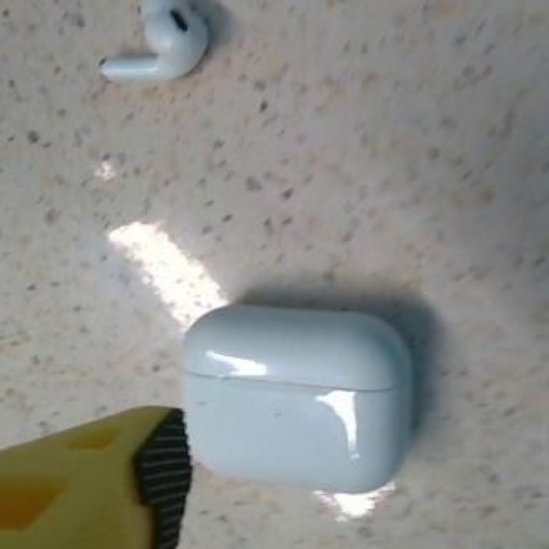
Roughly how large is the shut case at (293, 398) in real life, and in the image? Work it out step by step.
True size ~ 5.7 cm
Edges: (182, 389), (414, 408)
Apparent size = sqrt((414 - 182)**2 + (408 - 389)**2) = 233 px
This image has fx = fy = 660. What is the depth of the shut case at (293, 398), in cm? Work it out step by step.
Distance = focal length * true size / apparent size = 660 * 5.7 / 233 = 16.1 cm
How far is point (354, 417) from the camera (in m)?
0.151
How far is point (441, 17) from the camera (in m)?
0.162
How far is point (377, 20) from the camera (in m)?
0.166
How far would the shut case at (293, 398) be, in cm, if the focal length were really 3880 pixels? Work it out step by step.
Distance = focal length * true size / apparent size = 3880 * 5.7 / 233 = 94.9 cm
